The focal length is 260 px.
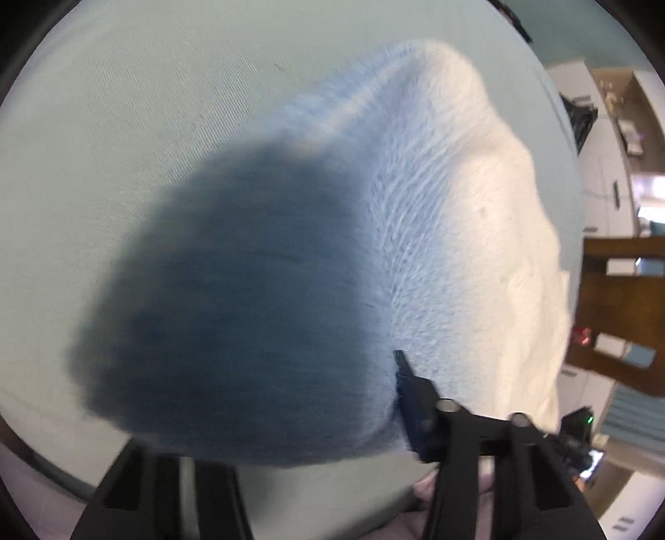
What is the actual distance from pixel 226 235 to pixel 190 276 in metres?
0.023

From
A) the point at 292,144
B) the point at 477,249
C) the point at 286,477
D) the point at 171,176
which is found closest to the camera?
the point at 171,176

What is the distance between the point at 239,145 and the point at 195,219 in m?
0.040

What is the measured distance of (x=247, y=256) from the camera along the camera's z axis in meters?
0.099

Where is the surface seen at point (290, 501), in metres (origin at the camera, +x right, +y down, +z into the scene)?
(-0.036, 0.165, 0.143)

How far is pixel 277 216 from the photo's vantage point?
106 millimetres

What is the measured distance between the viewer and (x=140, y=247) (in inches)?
3.41

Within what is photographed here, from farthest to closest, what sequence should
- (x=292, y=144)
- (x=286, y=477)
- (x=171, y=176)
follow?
1. (x=286, y=477)
2. (x=292, y=144)
3. (x=171, y=176)

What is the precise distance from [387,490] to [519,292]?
239 mm

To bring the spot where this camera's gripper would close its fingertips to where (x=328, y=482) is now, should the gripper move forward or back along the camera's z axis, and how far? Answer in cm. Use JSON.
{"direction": "forward", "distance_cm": 2.6}

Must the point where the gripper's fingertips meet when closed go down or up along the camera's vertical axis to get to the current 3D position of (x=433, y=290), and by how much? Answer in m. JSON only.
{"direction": "up", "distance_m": 0.032}

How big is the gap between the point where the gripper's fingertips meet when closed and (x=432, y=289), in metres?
0.071

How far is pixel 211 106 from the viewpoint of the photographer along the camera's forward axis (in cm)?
9.3

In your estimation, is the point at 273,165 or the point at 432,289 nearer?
the point at 273,165

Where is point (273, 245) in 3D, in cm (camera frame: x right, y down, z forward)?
(-2.7, -1.6, 10.3)

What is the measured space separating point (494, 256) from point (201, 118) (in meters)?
0.227

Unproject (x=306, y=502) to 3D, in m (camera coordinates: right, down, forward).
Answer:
(-0.025, 0.172, 0.150)

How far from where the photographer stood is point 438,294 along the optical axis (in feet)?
0.508

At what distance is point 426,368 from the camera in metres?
0.149

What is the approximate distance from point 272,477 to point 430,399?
0.127 meters

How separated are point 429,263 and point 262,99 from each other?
0.136 metres

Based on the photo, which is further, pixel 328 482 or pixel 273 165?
pixel 328 482

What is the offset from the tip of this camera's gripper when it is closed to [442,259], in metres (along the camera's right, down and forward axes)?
(0.067, -0.051, 0.026)

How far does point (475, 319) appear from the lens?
0.576 ft

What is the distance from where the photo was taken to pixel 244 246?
0.099 meters

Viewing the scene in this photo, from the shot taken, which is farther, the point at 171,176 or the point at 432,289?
the point at 432,289

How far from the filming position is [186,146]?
91 mm
